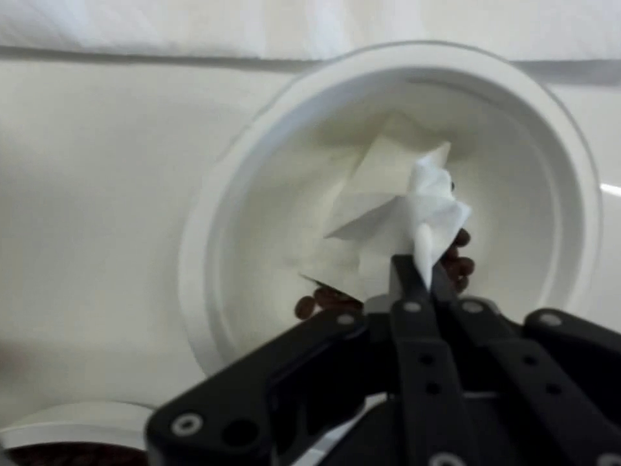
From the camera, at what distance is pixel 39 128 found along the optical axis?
0.602 ft

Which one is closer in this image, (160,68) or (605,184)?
(160,68)

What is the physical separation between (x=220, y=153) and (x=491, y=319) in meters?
0.125

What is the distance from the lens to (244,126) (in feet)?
0.638

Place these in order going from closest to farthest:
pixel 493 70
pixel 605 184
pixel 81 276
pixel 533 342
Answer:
1. pixel 533 342
2. pixel 493 70
3. pixel 81 276
4. pixel 605 184

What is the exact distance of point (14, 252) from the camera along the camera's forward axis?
7.73 inches

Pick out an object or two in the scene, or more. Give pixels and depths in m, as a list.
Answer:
- crumpled paper towel [435,214]: 0.162 m
- wide white bowl [196,246]: 0.177 m

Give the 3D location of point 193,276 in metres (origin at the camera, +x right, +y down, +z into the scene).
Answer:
(-0.044, 0.016, 0.178)

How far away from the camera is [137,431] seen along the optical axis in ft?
0.580

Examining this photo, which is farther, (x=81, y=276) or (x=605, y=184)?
(x=605, y=184)

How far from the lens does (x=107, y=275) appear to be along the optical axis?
205 mm

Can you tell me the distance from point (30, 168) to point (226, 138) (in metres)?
0.075

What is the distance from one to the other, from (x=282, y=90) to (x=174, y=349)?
126 millimetres

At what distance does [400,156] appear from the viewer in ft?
0.587

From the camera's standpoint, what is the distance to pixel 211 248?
0.178 metres

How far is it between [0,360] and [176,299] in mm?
78

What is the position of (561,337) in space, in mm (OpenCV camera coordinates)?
(60, 25, 111)

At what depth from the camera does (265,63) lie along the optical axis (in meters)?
0.187
